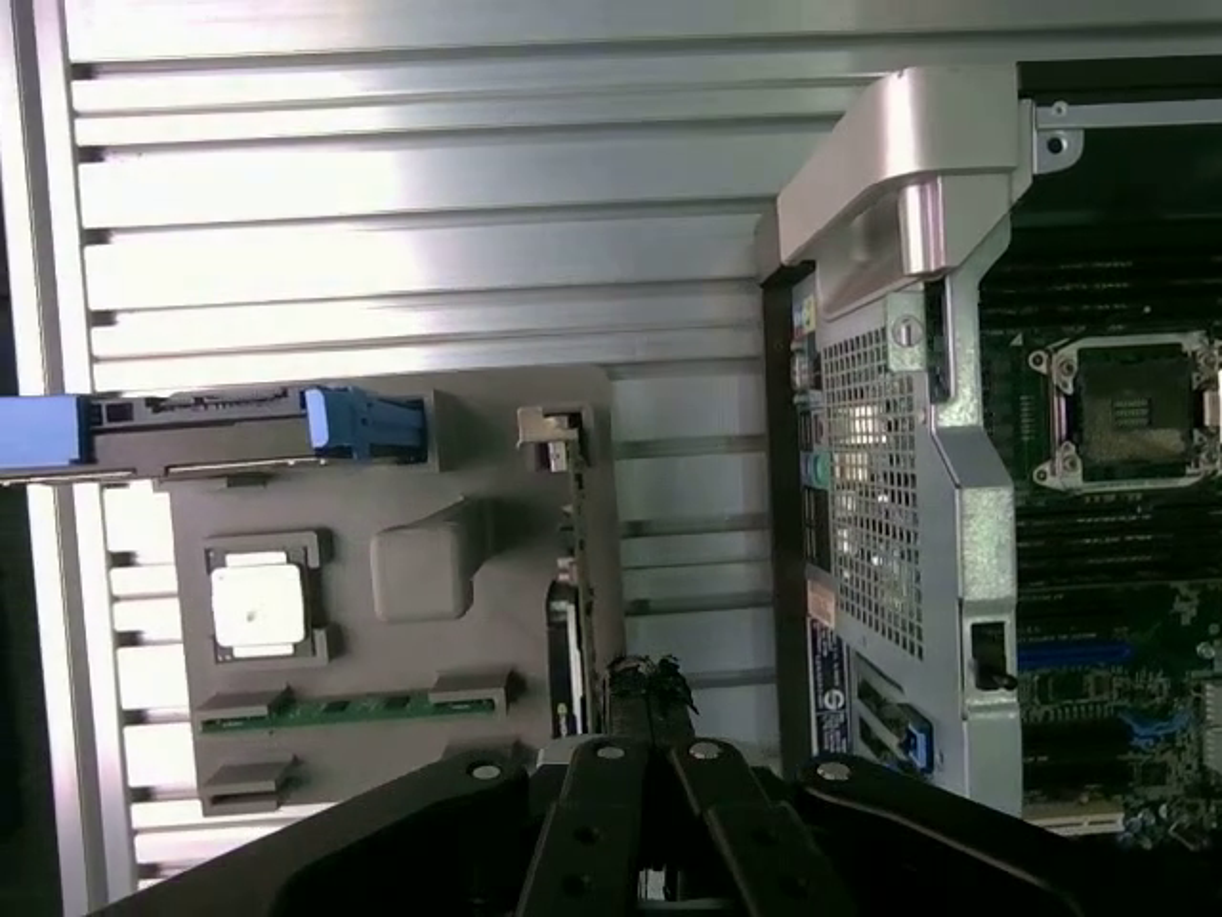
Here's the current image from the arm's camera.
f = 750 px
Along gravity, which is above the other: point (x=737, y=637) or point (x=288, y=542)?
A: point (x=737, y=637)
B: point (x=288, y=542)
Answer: B: point (x=288, y=542)
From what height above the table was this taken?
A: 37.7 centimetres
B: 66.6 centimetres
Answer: A: 37.7 centimetres
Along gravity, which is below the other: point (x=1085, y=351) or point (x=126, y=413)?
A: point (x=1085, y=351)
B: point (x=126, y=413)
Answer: A: point (x=1085, y=351)
